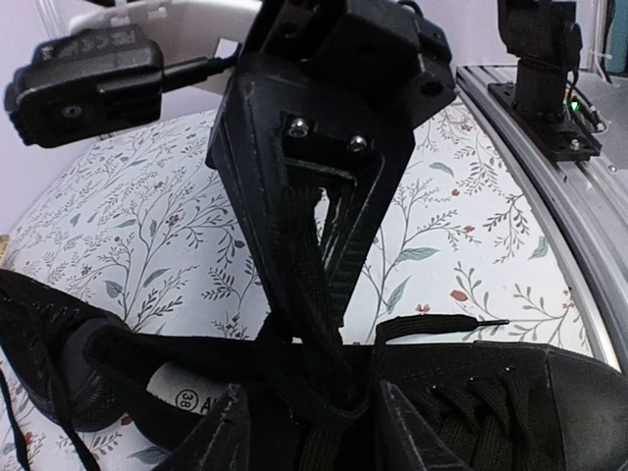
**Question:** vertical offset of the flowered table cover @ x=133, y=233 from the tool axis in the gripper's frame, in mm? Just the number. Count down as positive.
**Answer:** 49

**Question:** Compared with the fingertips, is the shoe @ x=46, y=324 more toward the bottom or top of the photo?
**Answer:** top

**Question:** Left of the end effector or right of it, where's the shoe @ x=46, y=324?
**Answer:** left

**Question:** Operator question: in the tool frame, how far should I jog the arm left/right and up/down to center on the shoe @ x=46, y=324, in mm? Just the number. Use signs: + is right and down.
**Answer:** -180, 44

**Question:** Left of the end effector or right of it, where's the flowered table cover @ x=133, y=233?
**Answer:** left

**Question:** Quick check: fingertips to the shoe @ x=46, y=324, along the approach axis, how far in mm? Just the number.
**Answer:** 65

